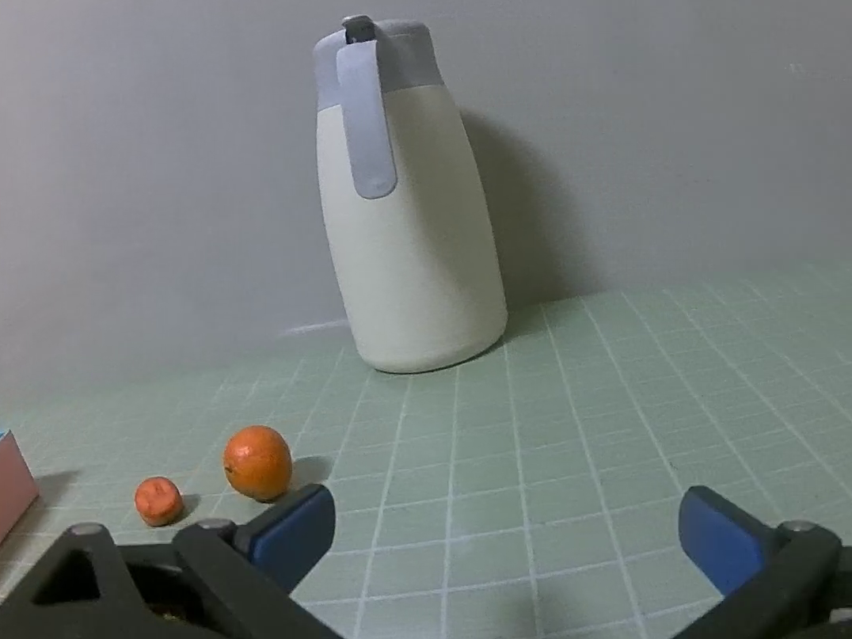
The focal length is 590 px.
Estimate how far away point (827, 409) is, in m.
0.301
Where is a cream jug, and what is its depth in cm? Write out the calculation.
Location: (417, 244)
Endpoints: (321, 208), (479, 174)
Span in pixels = √((479 - 321)² + (208 - 174)²) = 162 px
Actual span ≈ 12.3 cm
Depth = focal length × actual span / span in pixels = 590 × 12.3 / 162 = 44.8 cm
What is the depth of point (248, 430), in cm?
31.1
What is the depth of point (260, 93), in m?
0.491
